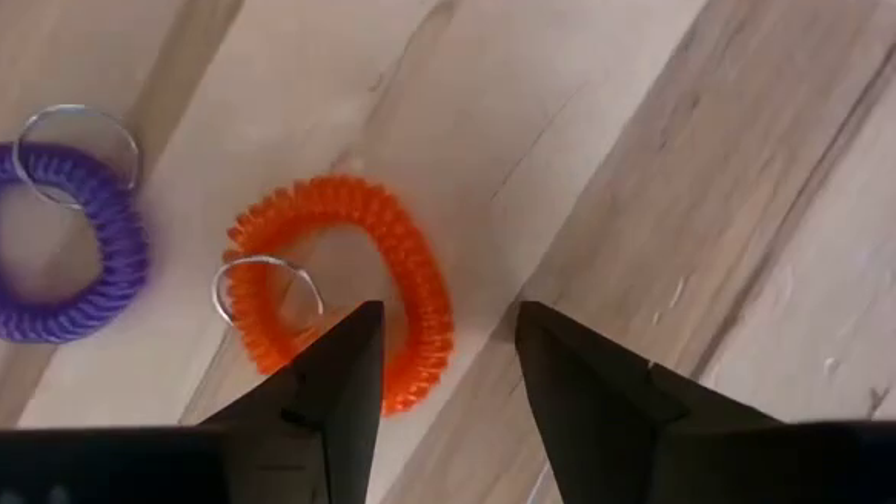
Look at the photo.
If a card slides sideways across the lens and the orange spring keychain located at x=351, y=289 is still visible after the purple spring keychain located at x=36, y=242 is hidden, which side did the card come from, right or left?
left
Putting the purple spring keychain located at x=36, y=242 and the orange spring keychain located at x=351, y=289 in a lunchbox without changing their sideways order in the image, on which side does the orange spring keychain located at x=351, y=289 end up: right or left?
right
